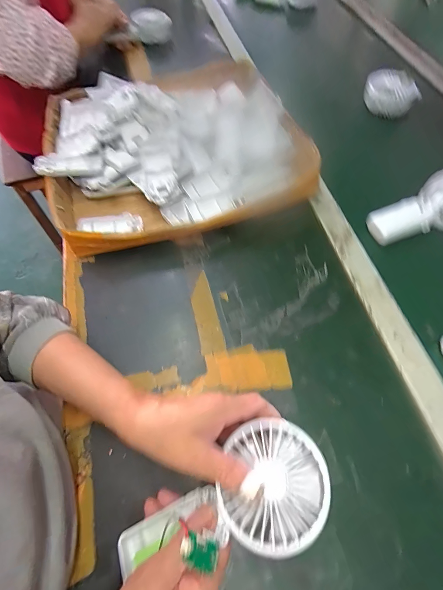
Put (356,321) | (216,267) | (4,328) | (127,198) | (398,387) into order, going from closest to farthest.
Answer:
1. (4,328)
2. (398,387)
3. (356,321)
4. (216,267)
5. (127,198)

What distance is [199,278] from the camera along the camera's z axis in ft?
1.441

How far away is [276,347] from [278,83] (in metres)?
1.160

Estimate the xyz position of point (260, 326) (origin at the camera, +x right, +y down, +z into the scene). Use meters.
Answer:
(0.051, 0.043, 0.412)

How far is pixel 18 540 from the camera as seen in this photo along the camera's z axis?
227 mm

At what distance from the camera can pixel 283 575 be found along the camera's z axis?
0.940ft

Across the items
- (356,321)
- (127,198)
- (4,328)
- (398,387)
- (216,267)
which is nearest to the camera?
(4,328)

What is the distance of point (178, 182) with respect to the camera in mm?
473

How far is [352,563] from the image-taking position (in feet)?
0.953

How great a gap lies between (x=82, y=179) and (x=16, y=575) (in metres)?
0.470

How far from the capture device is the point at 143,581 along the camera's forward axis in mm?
223

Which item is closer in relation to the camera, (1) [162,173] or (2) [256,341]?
(2) [256,341]

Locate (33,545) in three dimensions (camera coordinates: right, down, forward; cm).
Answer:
(-14.4, 19.3, 23.7)

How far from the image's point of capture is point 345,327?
403 mm

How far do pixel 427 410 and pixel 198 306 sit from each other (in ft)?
0.975

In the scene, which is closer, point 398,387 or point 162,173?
point 398,387

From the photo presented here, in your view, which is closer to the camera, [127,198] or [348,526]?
[348,526]

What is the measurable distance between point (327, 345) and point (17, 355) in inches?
13.71

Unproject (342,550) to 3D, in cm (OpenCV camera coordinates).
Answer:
(11.5, 24.4, 29.5)

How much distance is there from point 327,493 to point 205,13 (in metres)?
1.126

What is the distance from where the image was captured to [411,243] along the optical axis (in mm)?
577

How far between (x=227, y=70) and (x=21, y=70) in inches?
15.04

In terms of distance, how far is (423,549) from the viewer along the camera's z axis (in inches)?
11.66
